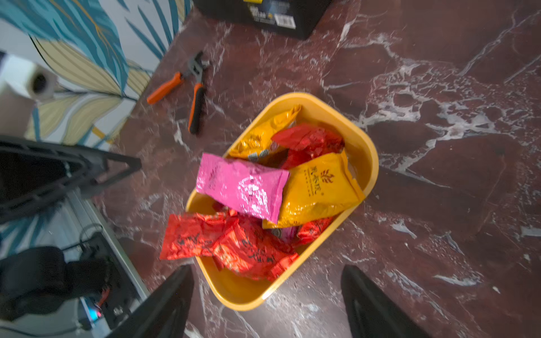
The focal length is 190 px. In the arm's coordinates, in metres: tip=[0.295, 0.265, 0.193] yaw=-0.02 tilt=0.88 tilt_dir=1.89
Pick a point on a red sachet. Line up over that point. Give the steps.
Red sachet: at (248, 251)
Where the gripper would land: (307, 257)
Gap right in the image ≈ -0.058 m
Gap up in the image ≈ 0.005 m
Image right, in the arm's axes = (cos(yaw), sin(yaw)) = (cos(-0.02), sin(-0.02)) = (1.000, -0.020)
Image up, in the arm's axes = (-sin(yaw), cos(yaw)) = (0.020, 1.000)
Move = gap right · image right + gap up · image up = -0.058 · (1.000, -0.020) + 0.005 · (0.020, 1.000) = (-0.058, 0.006) m
Target = tip + move = (0.295, 0.265) + (-0.058, 0.006) = (0.237, 0.271) m
Distance to move = √((-0.058)² + 0.006²) = 0.058 m
Lined up to begin with (within 0.02 m)? 0.058 ≥ 0.02, so no
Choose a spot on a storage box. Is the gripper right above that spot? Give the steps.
Storage box: at (241, 292)
Where the gripper would land: (307, 257)
Gap right in the image ≈ -0.089 m
Gap up in the image ≈ -0.043 m
Image right, in the arm's axes = (cos(yaw), sin(yaw)) = (cos(-0.02), sin(-0.02)) = (1.000, -0.020)
Image up, in the arm's axes = (-sin(yaw), cos(yaw)) = (0.020, 1.000)
Move = gap right · image right + gap up · image up = -0.089 · (1.000, -0.020) + (-0.043) · (0.020, 1.000) = (-0.090, -0.041) m
Target = tip + move = (0.295, 0.265) + (-0.090, -0.041) = (0.205, 0.224) m
Distance to move = √((-0.090)² + (-0.041)²) = 0.099 m
Lined up (within 0.02 m)? 0.099 ≥ 0.02, so no
